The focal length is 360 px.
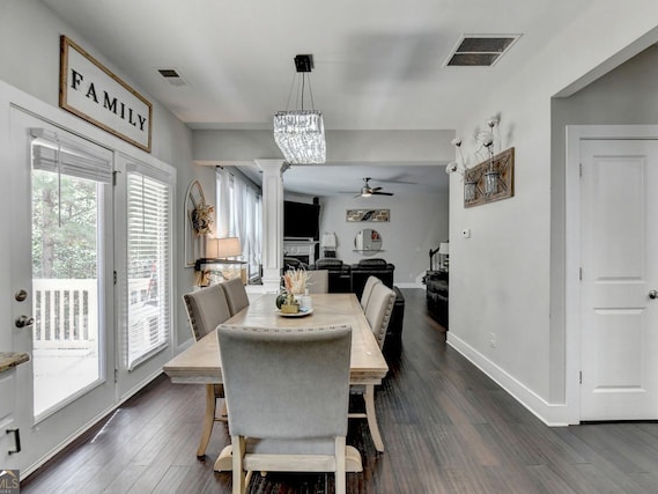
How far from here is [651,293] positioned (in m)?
2.68

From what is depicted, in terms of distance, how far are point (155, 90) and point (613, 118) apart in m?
3.83

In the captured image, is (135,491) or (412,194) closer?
(135,491)

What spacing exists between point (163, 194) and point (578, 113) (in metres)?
3.73

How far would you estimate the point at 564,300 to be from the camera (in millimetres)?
2685

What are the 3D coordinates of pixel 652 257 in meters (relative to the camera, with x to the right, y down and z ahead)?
(2.35, 0.08, 2.69)

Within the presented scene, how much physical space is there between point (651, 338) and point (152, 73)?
14.5 ft

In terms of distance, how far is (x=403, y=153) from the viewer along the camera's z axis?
460cm

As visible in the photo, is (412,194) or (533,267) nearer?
(533,267)

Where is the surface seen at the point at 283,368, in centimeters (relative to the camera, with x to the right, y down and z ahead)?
(-18, 48, 141)

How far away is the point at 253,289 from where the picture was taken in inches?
191

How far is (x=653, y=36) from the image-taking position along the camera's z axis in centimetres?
195

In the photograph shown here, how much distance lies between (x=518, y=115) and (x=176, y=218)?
3543 millimetres

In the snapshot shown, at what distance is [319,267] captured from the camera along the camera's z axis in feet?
20.3

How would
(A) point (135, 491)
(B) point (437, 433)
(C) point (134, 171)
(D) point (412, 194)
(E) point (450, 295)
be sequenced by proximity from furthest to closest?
(D) point (412, 194) → (E) point (450, 295) → (C) point (134, 171) → (B) point (437, 433) → (A) point (135, 491)

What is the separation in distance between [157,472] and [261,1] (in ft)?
9.24

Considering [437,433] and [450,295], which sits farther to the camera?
[450,295]

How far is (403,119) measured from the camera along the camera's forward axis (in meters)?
4.18

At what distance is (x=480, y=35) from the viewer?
2509 mm

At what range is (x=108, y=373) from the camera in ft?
9.10

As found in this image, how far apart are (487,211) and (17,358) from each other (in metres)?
3.72

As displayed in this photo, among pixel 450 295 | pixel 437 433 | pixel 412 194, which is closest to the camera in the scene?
pixel 437 433

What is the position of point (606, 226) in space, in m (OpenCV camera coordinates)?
(2.02, -0.15, 2.70)
